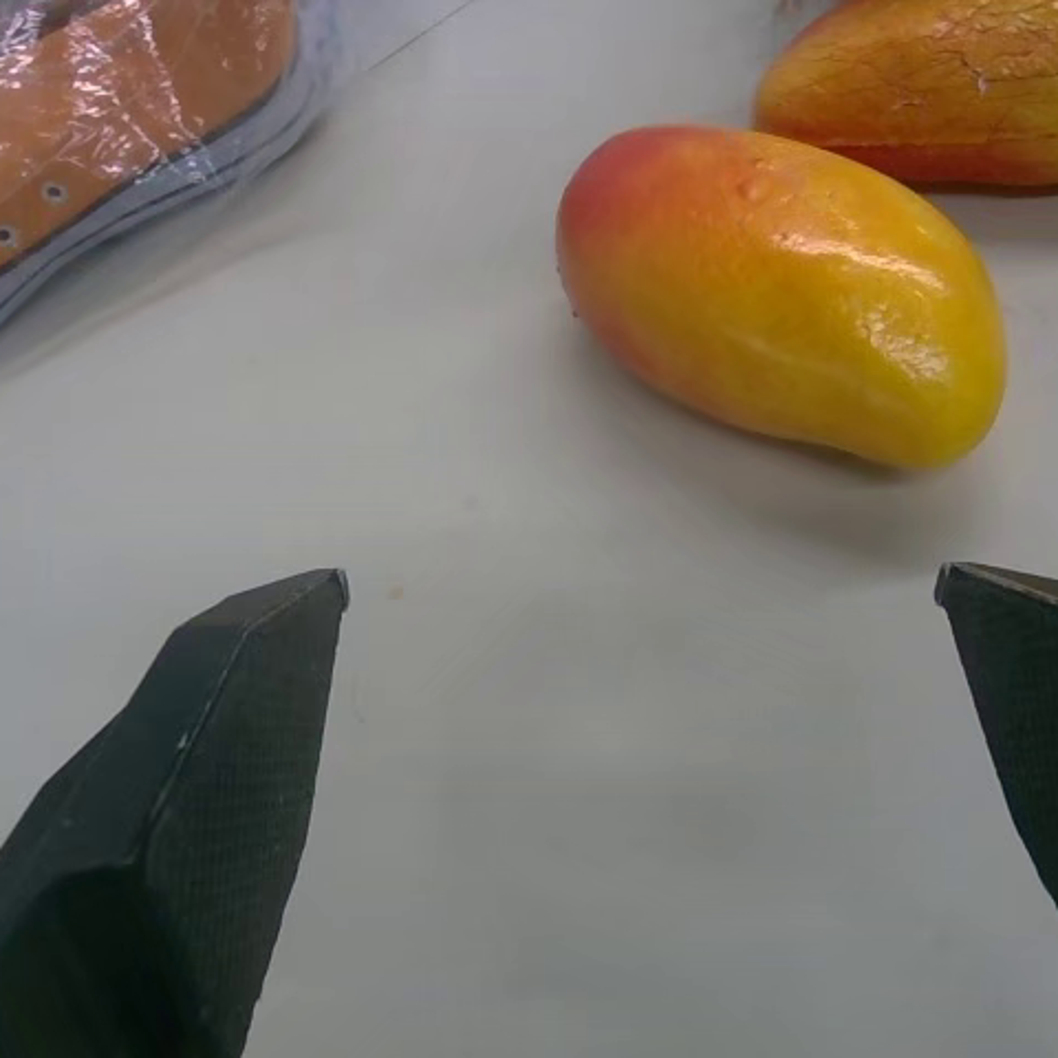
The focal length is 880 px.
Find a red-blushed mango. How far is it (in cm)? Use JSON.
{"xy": [772, 281], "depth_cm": 15.9}
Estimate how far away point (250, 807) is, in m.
0.072
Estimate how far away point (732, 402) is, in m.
0.173
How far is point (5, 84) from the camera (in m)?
0.301
